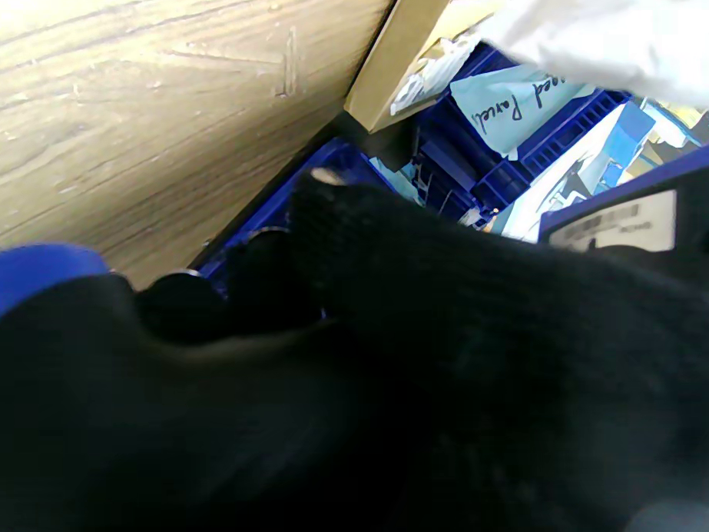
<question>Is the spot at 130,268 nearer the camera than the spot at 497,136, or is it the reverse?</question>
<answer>the spot at 130,268</answer>
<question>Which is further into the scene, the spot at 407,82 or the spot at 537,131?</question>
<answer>the spot at 537,131</answer>
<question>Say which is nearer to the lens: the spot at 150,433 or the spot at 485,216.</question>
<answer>the spot at 150,433</answer>
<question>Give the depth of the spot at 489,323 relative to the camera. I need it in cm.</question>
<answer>7.1 cm</answer>
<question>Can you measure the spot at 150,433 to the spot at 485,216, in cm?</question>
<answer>43.4 cm</answer>
